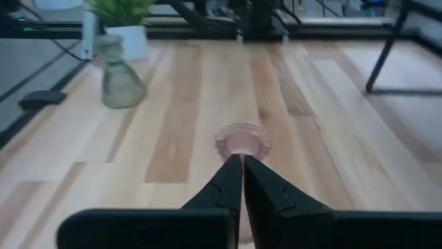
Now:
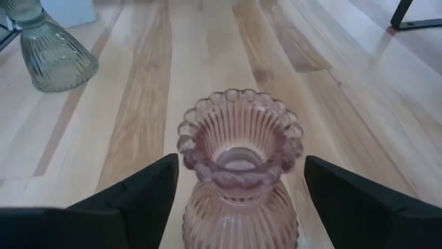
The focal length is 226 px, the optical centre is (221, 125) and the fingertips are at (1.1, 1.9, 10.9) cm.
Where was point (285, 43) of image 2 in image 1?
[285, 94]
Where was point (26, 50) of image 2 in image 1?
[105, 78]
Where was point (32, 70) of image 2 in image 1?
[104, 91]
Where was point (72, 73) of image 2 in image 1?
[129, 97]
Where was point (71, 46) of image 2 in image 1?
[133, 79]
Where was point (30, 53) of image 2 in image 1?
[107, 80]
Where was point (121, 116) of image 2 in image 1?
[163, 131]
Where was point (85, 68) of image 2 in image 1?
[138, 94]
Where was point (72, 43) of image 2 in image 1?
[134, 77]
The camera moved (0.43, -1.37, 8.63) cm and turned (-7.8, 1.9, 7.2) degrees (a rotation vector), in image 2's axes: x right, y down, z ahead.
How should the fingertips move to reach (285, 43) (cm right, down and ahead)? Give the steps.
Same point in image 1: (285, 94)
Lens distortion: small
Without the rotation = (285, 94) rotated by (7.8, -1.9, -7.2) degrees = (272, 55)
Shift in x = 272 - 285 = -13 px
Pixels from centre = 272 - 221 = 51 px
Depth = (focal length * move right - pixels from centre * move ahead) / shift = (226 * 0.43 - 51 * 8.63) / (-13) = (97.18 - 440.13) / (-13) = -342.95 / (-13) = 26.4 cm
Right of the camera = (x - centre x) * depth / focal length = (285 - 221) * 26.4 / 226 = 7.5 cm
Down from the camera = (y - centre y) * depth / focal length = (43 - 125) * 26.4 / 226 = -9.6 cm
Offset = (right, down, depth) - fingertips = (7.5, -9.6, 26.4) - (1.1, 1.9, 10.9) = (6.4, -11.5, 15.5) cm
Between the fingers? no
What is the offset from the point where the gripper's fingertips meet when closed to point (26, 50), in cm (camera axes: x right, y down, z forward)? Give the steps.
Same point in image 1: (105, 78)
Lens distortion: small
Without the rotation = (105, 78) rotated by (7.8, -1.9, -7.2) degrees = (84, 60)
Shift in x = 84 - 26 = 58 px
Pixels from centre = 84 - 221 = -137 px
Depth = (focal length * move right - pixels from centre * move ahead) / shift = (226 * 0.43 - (-137) * 8.63) / 58 = (97.18 - (-1182.31)) / 58 = 1279.49 / 58 = 22.1 cm
Right of the camera ~ -19.3 cm
Down from the camera ~ -7.4 cm
Offset = (right, down, depth) - fingertips = (-19.3, -7.4, 22.1) - (1.1, 1.9, 10.9) = (-20.4, -9.3, 11.2) cm
Between the fingers? no
